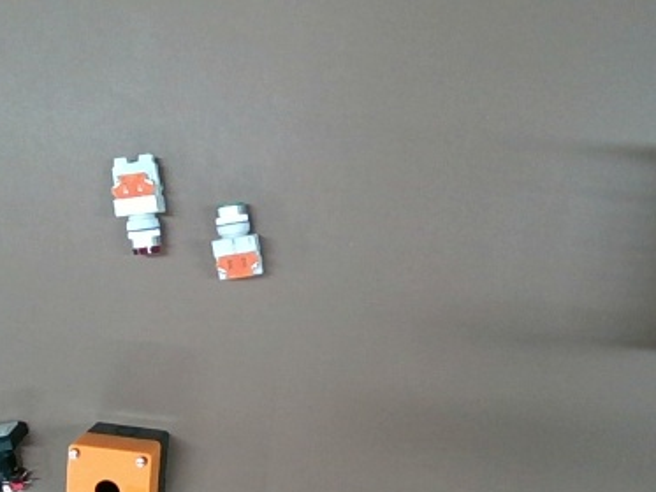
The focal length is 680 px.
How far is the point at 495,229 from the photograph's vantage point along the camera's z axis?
598mm

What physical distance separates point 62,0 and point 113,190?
0.557ft

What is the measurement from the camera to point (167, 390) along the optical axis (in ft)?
1.989

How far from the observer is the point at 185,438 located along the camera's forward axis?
608 mm

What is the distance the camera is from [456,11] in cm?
59.0

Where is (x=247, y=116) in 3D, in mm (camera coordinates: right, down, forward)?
(-70, -110, 595)

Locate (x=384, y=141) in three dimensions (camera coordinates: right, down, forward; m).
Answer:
(0.047, -0.088, 0.595)

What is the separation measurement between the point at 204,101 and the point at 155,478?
329mm

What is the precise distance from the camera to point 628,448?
0.605m

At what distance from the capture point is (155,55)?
1.947 feet

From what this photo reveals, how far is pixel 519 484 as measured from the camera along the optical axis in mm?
607

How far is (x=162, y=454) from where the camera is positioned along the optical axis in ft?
1.970

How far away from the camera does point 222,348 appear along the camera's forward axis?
1.982 feet

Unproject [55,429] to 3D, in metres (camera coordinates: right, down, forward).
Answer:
(-0.254, 0.170, 0.609)

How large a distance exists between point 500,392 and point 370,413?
11.7 cm

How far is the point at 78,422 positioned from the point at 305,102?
1.162 feet

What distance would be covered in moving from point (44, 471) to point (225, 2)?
0.453 meters

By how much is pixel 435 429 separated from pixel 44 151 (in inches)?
16.74
